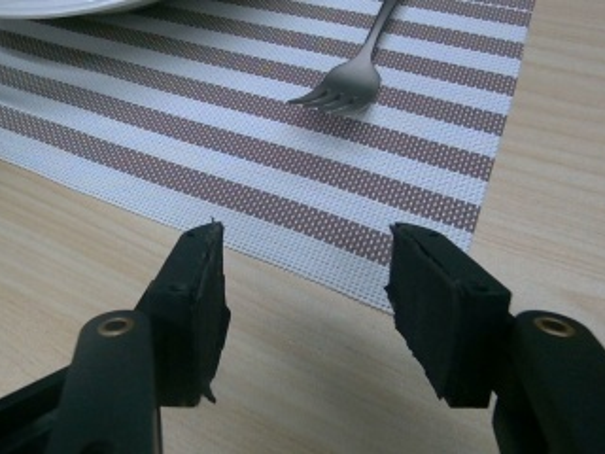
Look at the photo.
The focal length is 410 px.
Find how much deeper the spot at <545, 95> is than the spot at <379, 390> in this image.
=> Approx. 5.3 cm
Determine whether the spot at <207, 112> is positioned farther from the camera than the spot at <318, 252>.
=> Yes
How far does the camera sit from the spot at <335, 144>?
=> Approx. 16.4 cm
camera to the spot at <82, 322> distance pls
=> Approx. 13.2 cm
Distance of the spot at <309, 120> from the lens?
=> Approx. 17.1 cm
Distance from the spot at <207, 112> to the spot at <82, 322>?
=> Approx. 9.8 cm
